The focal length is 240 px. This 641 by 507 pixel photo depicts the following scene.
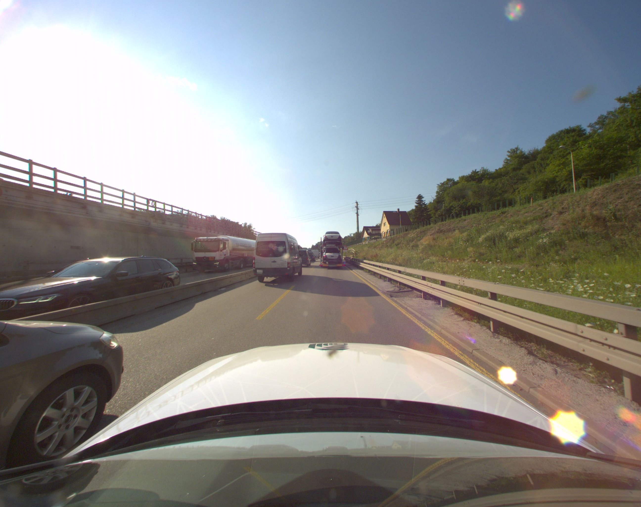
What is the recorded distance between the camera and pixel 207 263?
19.8 metres

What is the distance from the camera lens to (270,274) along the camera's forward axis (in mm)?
11775

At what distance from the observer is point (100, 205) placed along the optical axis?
1627cm

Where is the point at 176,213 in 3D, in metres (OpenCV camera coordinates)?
(-15.08, -3.85, 24.37)

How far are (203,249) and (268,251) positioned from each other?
11107 millimetres

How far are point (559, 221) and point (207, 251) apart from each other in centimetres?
2581

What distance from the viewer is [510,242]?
663 inches

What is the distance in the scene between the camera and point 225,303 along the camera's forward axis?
761cm

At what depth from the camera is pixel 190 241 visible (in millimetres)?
28612

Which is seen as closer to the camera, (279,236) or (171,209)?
(279,236)

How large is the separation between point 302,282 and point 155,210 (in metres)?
17.1

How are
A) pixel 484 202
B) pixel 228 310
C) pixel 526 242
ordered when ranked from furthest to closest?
pixel 484 202 > pixel 526 242 > pixel 228 310

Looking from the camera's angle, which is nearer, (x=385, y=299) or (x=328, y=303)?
(x=328, y=303)

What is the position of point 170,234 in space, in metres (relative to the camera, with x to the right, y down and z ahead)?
(-15.67, -1.79, 24.27)

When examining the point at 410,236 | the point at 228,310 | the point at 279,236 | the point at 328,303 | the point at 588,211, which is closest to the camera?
the point at 228,310

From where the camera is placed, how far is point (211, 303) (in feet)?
25.1

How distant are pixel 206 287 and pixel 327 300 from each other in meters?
5.40

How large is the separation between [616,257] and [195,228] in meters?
32.5

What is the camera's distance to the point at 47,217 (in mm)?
13603

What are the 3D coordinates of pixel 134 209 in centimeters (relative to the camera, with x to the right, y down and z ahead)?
(-1506, -330, 1900)

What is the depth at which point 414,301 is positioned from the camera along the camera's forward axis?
7.19m

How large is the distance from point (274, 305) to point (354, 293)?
3226 mm

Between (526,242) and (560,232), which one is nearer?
(560,232)
